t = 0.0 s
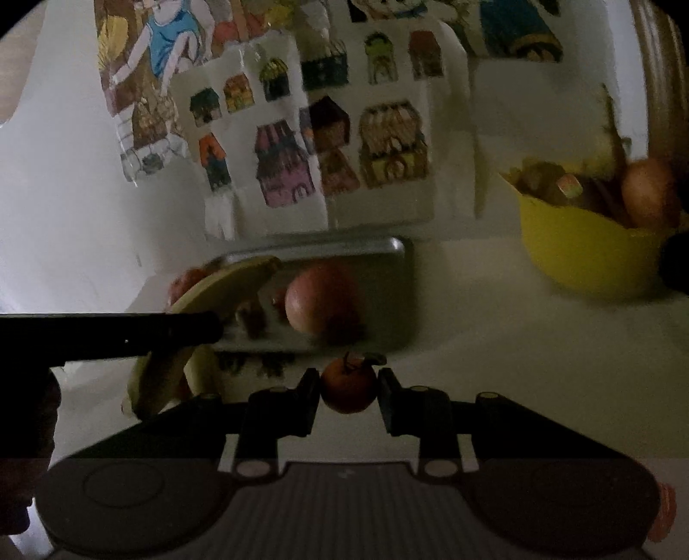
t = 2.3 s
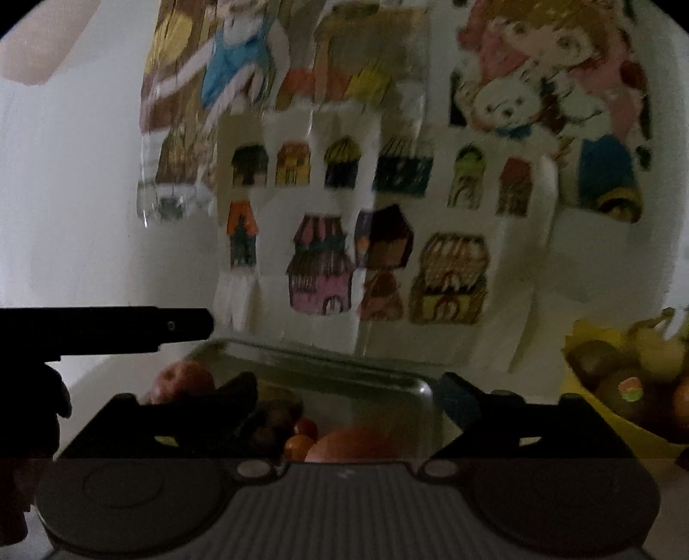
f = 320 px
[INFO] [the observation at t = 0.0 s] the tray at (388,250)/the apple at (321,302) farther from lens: the tray
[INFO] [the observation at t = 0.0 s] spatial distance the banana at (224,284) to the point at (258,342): 10 cm
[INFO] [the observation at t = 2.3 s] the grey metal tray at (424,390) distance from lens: 35 cm
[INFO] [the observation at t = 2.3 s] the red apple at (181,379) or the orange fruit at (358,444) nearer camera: the orange fruit
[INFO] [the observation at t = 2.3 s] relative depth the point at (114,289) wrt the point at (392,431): 14 cm
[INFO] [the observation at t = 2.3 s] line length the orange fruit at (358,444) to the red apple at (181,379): 18 cm
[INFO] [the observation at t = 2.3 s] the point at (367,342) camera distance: 36 cm
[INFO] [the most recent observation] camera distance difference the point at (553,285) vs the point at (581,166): 5 cm
